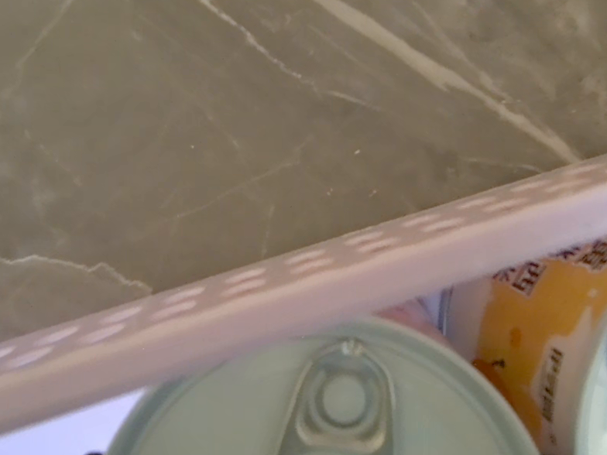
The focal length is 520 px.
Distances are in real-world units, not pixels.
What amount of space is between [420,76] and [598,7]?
5.8 cm

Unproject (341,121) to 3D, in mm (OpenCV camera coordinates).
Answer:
(11, -28, 144)

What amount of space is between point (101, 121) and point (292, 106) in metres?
0.051

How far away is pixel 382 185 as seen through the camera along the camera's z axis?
14.6 centimetres

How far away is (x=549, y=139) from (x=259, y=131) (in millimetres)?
85

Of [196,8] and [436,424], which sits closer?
[436,424]

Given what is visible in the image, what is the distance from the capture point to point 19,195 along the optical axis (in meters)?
0.137

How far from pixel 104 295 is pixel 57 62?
0.059 meters

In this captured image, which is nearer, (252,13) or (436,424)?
(436,424)

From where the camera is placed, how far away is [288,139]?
142 mm

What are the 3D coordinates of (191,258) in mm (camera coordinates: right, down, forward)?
(-30, 7, 142)

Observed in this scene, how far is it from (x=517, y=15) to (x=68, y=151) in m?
0.130

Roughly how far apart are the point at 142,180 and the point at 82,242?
0.86 inches

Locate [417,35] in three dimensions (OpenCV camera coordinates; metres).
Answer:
(0.032, -0.051, 0.144)

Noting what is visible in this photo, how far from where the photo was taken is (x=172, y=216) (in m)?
0.141

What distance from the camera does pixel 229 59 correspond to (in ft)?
0.455

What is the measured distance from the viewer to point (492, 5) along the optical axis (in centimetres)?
14.5

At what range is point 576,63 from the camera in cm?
15.0

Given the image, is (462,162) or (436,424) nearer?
(436,424)

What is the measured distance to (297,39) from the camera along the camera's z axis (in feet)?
0.460

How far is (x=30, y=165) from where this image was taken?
136 mm
